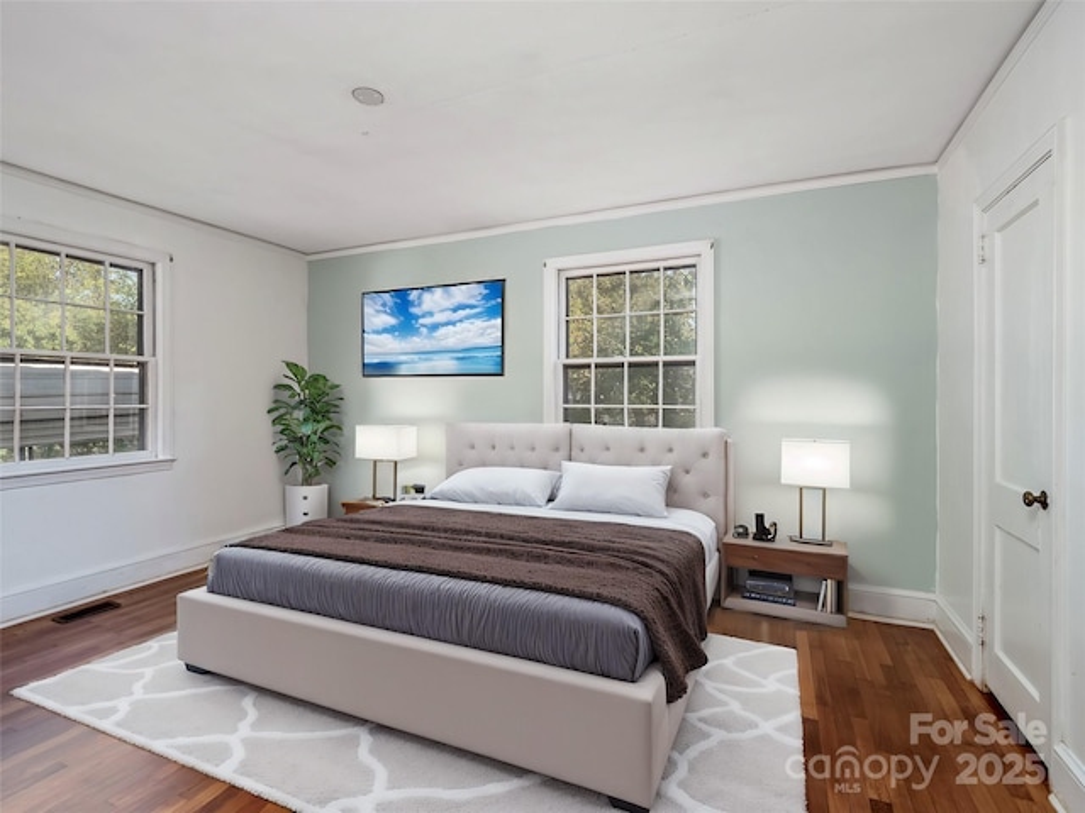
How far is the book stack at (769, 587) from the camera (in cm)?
336.9
